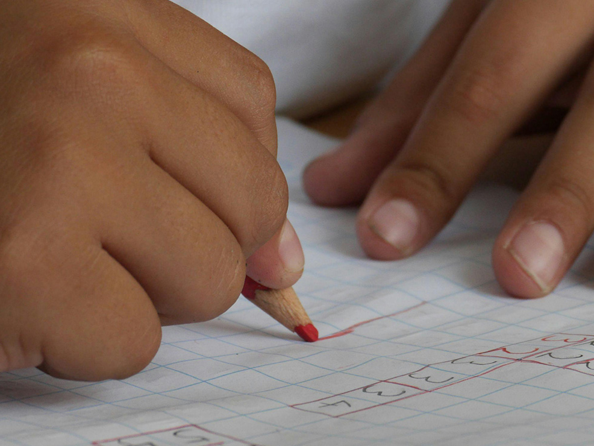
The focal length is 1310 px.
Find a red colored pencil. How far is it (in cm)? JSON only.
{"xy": [282, 307], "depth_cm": 29.3}
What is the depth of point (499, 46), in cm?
37.8
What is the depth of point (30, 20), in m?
0.25
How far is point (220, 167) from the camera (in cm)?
26.2
